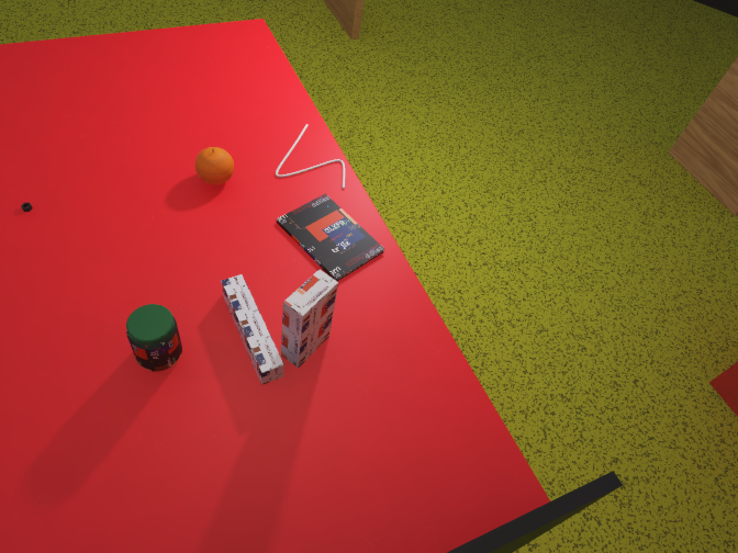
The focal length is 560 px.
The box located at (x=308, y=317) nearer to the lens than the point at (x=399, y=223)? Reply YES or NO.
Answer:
YES
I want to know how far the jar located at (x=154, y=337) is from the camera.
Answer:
84.0 cm
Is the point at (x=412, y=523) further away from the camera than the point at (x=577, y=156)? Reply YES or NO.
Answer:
NO
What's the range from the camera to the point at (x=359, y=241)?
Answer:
112.7 cm
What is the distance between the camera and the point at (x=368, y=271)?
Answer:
109.7 cm
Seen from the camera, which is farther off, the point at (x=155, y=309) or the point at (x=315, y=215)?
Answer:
the point at (x=315, y=215)
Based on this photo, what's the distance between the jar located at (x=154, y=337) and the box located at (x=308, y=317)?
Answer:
23.2 cm
